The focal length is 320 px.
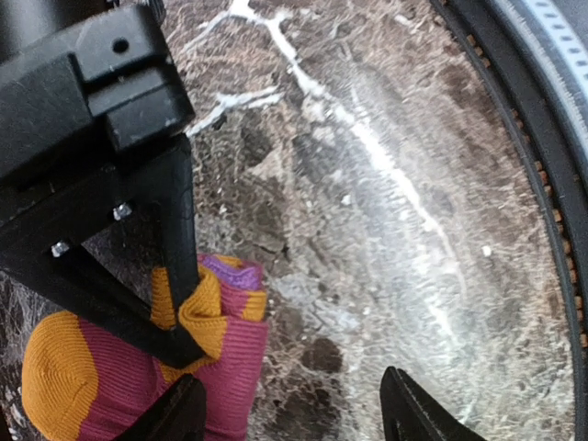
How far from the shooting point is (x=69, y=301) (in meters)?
0.077

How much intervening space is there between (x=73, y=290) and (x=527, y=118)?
0.719 feet

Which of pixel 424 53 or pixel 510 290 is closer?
pixel 510 290

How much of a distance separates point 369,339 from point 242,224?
7.3cm

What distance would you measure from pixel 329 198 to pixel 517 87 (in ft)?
0.438

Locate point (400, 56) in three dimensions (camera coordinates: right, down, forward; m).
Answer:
(0.060, -0.086, 0.142)

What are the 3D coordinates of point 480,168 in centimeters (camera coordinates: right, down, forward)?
(9.3, -2.6, 13.1)

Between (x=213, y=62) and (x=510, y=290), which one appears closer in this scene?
(x=510, y=290)

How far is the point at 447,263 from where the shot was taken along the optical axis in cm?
12.6

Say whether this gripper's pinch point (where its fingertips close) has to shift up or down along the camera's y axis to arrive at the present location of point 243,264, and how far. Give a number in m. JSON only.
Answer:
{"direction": "up", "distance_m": 0.037}

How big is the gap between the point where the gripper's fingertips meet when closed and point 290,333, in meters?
0.034

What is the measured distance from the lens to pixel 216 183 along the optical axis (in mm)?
137

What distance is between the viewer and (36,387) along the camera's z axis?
0.095 metres

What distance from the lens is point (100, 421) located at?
10.7 centimetres

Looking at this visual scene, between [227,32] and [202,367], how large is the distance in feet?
0.539

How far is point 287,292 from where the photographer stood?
128mm

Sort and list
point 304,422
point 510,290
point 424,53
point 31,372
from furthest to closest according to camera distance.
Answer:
point 424,53 > point 510,290 > point 31,372 > point 304,422

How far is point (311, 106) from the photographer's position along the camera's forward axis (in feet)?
0.460

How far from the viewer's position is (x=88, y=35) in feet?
0.142

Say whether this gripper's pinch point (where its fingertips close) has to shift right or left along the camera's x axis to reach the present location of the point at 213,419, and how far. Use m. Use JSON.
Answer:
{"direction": "left", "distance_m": 0.030}

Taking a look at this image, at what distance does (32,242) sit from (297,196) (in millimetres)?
101

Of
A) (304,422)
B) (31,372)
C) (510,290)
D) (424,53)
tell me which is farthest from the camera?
(424,53)

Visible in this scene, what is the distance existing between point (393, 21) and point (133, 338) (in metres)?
0.196

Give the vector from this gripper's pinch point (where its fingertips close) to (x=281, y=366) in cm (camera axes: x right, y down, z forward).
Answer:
(-0.4, 0.7, 3.1)

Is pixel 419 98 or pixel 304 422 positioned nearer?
pixel 304 422

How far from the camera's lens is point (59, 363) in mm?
108

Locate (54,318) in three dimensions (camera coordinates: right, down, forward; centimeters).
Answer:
(-10.7, 4.4, 11.4)
